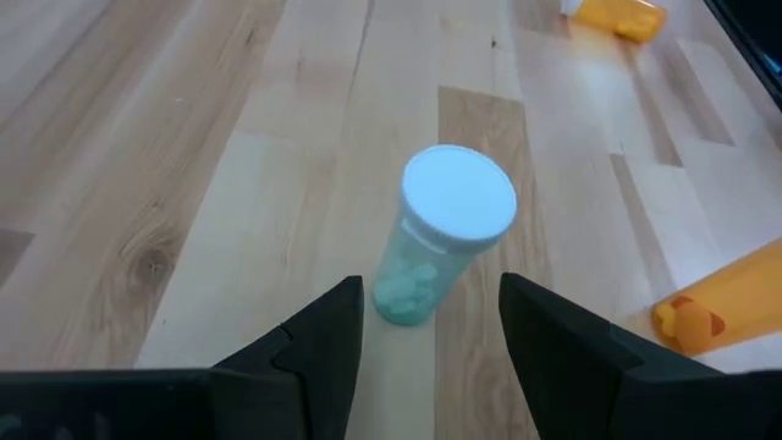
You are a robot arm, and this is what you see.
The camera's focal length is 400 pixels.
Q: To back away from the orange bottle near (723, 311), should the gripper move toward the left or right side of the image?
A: left
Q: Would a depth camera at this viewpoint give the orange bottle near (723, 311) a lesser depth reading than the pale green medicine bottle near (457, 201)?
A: no
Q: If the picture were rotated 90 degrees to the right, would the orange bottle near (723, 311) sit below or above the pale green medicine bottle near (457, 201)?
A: below
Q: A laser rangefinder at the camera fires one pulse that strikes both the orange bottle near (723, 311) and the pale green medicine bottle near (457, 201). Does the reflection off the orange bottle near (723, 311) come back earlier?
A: no
